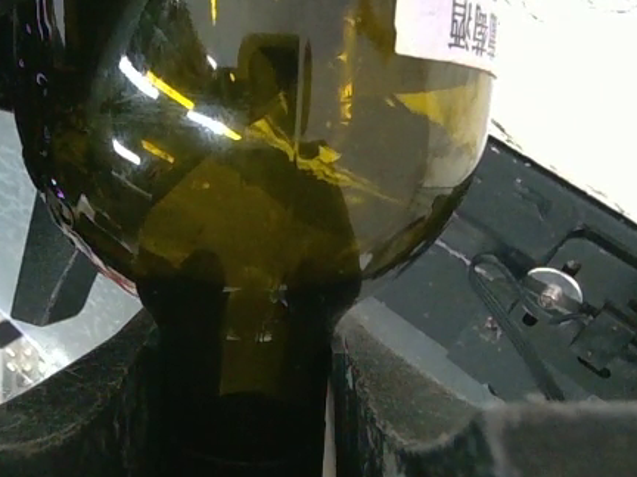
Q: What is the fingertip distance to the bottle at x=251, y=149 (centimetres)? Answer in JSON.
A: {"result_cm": 8}
